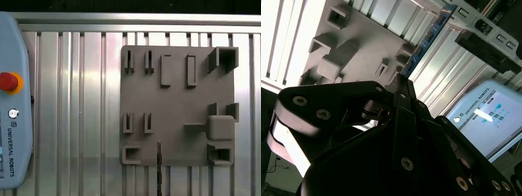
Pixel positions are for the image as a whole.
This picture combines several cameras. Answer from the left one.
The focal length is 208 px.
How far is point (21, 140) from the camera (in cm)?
33.4
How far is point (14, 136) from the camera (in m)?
0.335
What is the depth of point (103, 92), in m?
0.378
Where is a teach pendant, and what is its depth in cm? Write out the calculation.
Position in the image: (1, 100)
Opposite edges: (6, 13), (6, 188)
Size in the image = 188 - 13 = 175 px
Actual size ≈ 28.8 cm
Depth = focal length * actual size / size in the image = 208 * 28.8 / 175 = 34.2 cm
